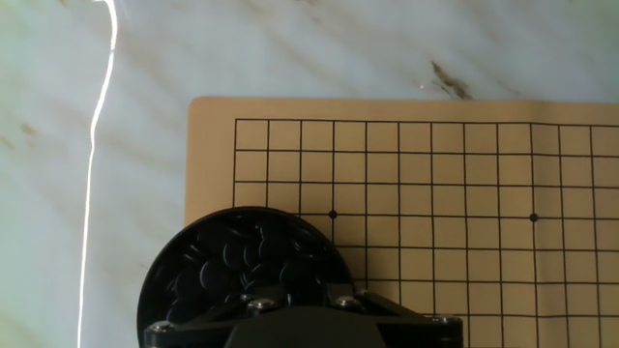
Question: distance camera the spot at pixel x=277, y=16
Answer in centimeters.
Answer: 32.4 centimeters

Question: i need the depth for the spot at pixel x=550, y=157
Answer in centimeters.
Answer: 31.8 centimeters

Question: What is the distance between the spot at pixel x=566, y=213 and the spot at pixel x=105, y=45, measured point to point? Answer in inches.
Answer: 13.9 inches

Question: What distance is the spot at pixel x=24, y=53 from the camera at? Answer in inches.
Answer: 12.5 inches

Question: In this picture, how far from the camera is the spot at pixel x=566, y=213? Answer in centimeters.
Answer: 31.4 centimeters

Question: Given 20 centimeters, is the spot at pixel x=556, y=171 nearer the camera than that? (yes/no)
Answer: no

